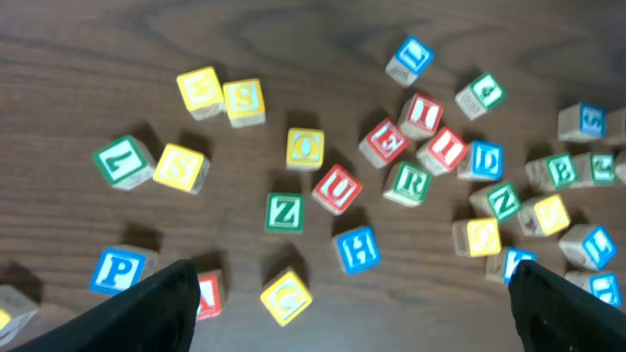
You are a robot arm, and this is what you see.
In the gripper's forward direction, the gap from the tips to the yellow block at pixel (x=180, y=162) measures 17.3 centimetres.
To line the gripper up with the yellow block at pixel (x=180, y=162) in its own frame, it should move 13.3 centimetres to the left and 5.3 centimetres down.
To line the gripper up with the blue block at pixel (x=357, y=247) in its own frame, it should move 0.5 centimetres to the right and 12.3 centimetres down.
